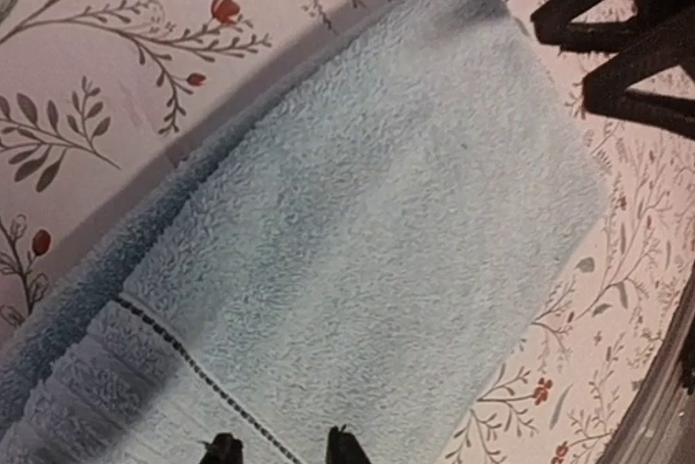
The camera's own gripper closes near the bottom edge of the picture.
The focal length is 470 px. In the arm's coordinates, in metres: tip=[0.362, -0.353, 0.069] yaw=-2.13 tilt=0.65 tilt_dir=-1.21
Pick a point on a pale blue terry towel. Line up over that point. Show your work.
Pale blue terry towel: pixel (352, 265)
Spot straight below the gripper: (219, 390)
Gap right in the image ~ 0.050 m
Gap up in the image ~ 0.039 m
Image right, in the arm's axes = (cos(yaw), sin(yaw)) = (cos(-2.13), sin(-2.13)) = (-0.531, -0.848)
Image up, in the arm's axes = (-sin(yaw), cos(yaw)) = (0.848, -0.531)
Move = gap right * image right + gap up * image up = 0.050 * (-0.531, -0.848) + 0.039 * (0.848, -0.531) = (0.007, -0.063) m
New position = tip + move = (0.362, -0.353) + (0.007, -0.063) = (0.369, -0.416) m
Distance to move = sqrt(0.007**2 + (-0.063)**2) = 0.063 m
Lined up to begin with (within 0.02 m)? 0.063 >= 0.02, so no
